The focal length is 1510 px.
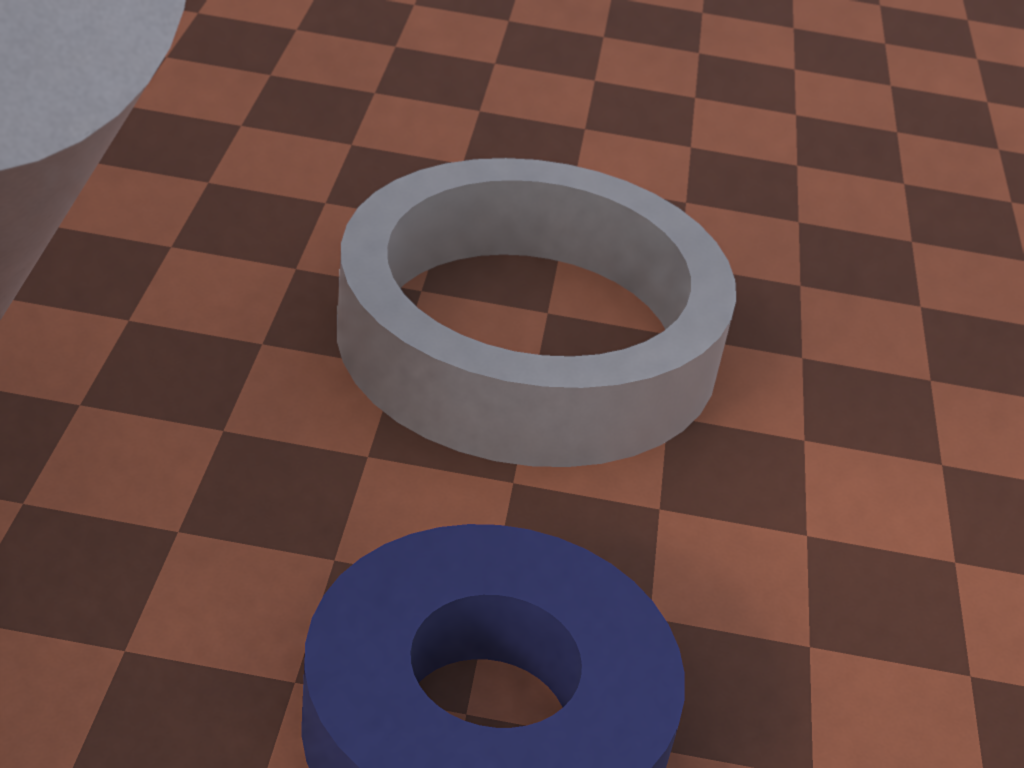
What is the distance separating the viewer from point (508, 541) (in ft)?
1.00

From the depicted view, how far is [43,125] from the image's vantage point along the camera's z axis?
178 millimetres

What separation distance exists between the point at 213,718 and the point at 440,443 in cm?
9.3

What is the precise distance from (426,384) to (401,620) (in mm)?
75

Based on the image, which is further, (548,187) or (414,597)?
(548,187)

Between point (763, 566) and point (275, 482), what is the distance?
4.34 inches

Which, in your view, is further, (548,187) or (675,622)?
(548,187)

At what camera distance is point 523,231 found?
414 mm

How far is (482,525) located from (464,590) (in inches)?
0.73

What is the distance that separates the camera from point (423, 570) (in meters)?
0.30

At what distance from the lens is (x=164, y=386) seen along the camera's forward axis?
1.176ft

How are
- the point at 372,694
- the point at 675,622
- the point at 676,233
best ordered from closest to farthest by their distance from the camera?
the point at 372,694 → the point at 675,622 → the point at 676,233

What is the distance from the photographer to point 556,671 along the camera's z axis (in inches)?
11.66

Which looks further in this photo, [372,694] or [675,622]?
[675,622]

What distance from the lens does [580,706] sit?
274mm

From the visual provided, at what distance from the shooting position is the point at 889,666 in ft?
1.04

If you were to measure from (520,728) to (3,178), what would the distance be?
0.455 ft

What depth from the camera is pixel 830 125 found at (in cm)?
50.1

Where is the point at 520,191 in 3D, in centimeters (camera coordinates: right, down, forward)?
(0.2, -5.2, 40.6)

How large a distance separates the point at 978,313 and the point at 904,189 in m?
0.07

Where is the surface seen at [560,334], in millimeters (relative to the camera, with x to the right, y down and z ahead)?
(13, -13, 393)

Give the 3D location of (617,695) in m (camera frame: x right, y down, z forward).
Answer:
(0.019, 0.057, 0.277)

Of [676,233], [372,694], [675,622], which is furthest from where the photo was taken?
[676,233]
